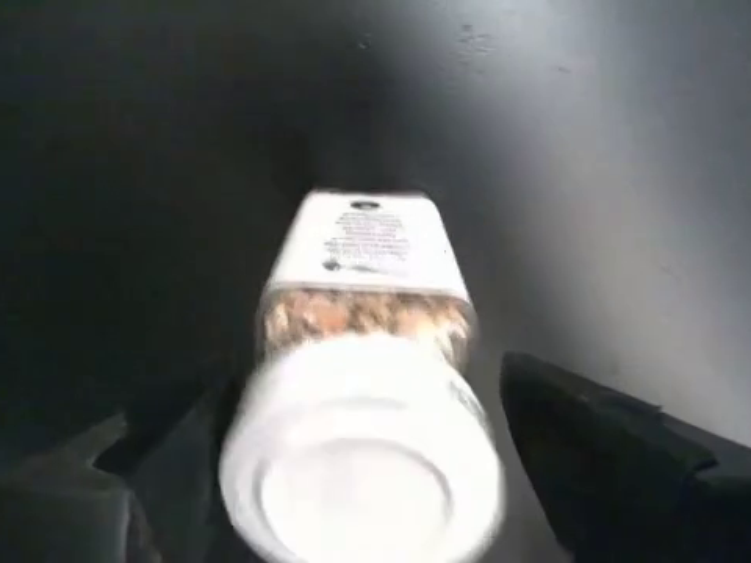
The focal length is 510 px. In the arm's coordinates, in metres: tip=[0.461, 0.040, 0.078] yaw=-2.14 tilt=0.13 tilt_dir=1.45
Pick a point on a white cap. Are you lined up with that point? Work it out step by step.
White cap: pixel (359, 468)
Where the gripper would land: (377, 373)
Error right in the image ~ -0.001 m
Error up in the image ~ 0.010 m (measured in the arm's xy plane; from this camera angle, the point appears below the landing spot)
Image right, in the arm's axes = (cos(yaw), sin(yaw)) = (cos(-2.14), sin(-2.14)) = (-0.539, -0.842)
Image up, in the arm's axes = (-sin(yaw), cos(yaw)) = (0.842, -0.539)
Move = error right * image right + error up * image up = -0.001 * (-0.539, -0.842) + 0.010 * (0.842, -0.539) = (0.009, -0.005) m
Target = tip + move = (0.461, 0.040) + (0.009, -0.005) = (0.470, 0.035) m
Length of the move = sqrt(0.009**2 + (-0.005)**2) = 0.010 m
Lined up (within 0.02 m)? 0.010 < 0.02, so yes
